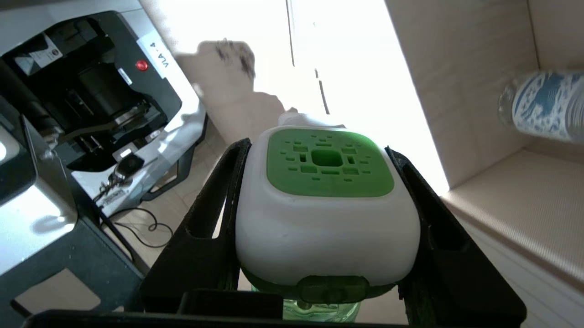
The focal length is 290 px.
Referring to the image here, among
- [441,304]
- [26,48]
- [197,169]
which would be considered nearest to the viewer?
[441,304]

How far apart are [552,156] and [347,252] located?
0.38m

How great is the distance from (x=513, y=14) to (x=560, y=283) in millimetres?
270

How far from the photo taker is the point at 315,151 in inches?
3.61

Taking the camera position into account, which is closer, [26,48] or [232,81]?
[232,81]

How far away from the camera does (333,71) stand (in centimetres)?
29.4

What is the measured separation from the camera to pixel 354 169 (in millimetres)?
86

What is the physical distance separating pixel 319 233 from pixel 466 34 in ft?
1.11

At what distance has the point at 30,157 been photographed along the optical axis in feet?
0.92

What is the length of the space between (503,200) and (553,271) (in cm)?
9.5

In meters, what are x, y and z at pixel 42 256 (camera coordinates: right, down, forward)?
(-0.247, 0.090, 0.289)

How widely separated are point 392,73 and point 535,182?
0.619 feet

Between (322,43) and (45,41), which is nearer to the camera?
(322,43)

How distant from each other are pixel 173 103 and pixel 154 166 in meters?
0.19

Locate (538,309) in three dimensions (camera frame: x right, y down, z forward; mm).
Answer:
(175, 103, 208)

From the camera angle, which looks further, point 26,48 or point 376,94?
point 26,48

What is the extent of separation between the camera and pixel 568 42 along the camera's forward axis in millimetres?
287

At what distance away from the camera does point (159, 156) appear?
2.693ft

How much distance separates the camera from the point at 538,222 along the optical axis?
0.26m

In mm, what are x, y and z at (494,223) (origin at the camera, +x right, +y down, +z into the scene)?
(194, 56, 281)

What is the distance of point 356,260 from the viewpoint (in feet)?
0.24

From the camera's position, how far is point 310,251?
7.0 centimetres

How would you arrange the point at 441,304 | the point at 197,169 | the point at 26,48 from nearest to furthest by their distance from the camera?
the point at 441,304 < the point at 26,48 < the point at 197,169
